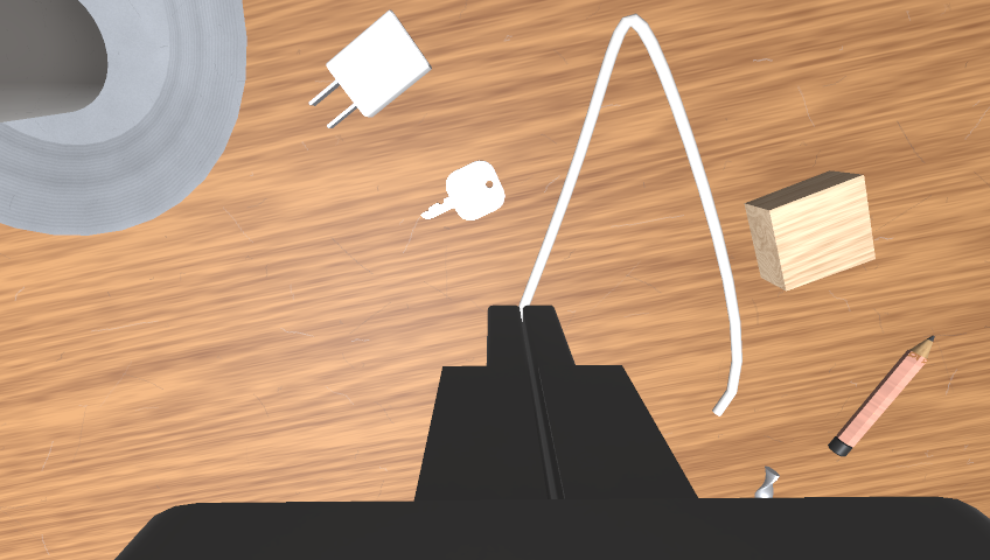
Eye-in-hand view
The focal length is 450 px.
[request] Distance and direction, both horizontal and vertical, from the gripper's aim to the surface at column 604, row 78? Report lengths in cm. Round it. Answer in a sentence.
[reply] The lateral and vertical move bringing the gripper in line with the surface at column 604, row 78 is 4 cm to the right and 9 cm up.
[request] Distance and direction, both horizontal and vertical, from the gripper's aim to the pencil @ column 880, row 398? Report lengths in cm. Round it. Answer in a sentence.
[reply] The lateral and vertical move bringing the gripper in line with the pencil @ column 880, row 398 is 23 cm to the right and 9 cm down.
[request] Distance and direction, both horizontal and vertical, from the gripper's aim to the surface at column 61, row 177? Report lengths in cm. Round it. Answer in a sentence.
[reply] The lateral and vertical move bringing the gripper in line with the surface at column 61, row 177 is 22 cm to the left and 4 cm up.
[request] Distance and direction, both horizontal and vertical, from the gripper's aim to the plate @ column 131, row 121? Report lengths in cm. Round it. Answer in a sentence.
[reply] The lateral and vertical move bringing the gripper in line with the plate @ column 131, row 121 is 19 cm to the left and 7 cm up.
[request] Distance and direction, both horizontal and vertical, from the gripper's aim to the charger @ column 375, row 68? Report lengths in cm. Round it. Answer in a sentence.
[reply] The lateral and vertical move bringing the gripper in line with the charger @ column 375, row 68 is 6 cm to the left and 9 cm up.
